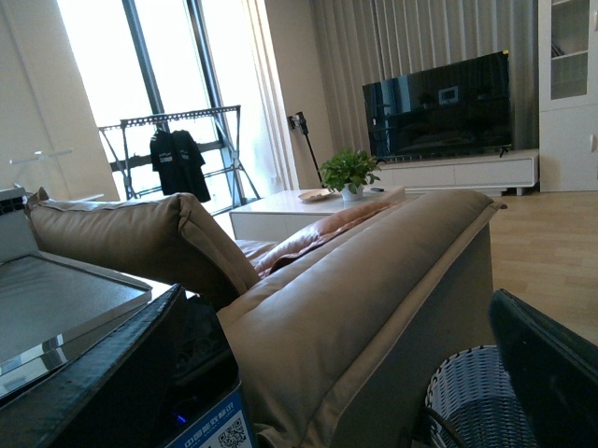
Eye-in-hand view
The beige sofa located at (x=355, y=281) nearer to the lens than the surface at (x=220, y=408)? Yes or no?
no

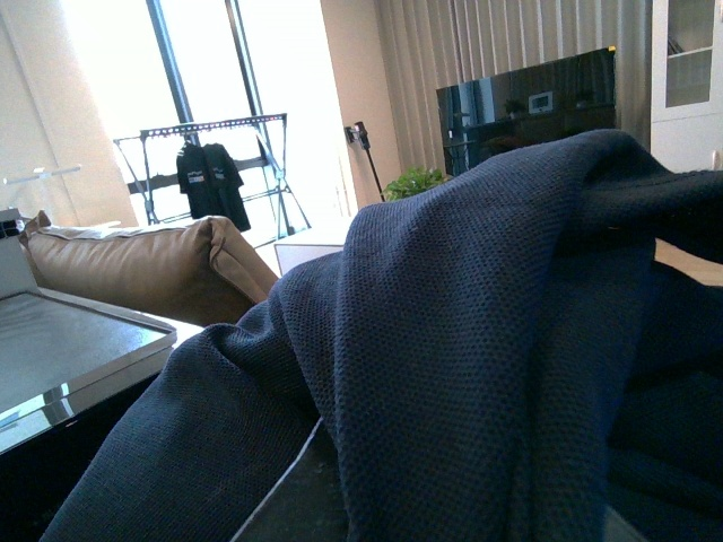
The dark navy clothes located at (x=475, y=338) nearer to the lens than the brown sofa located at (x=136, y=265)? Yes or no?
yes

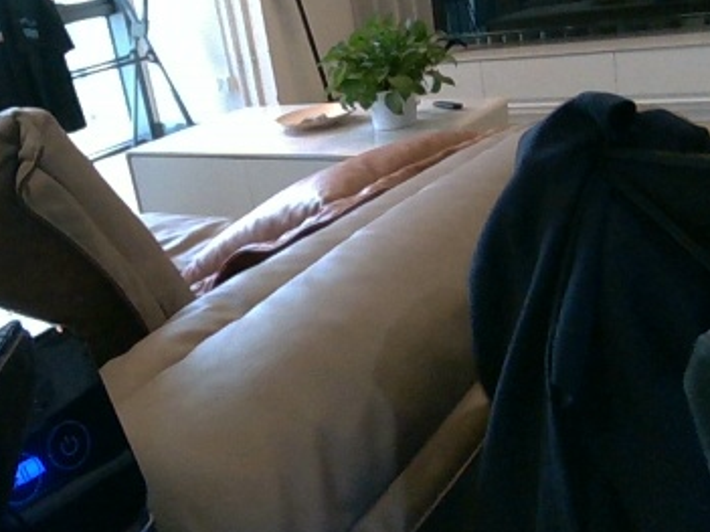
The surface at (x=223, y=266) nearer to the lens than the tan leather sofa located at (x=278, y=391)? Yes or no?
no

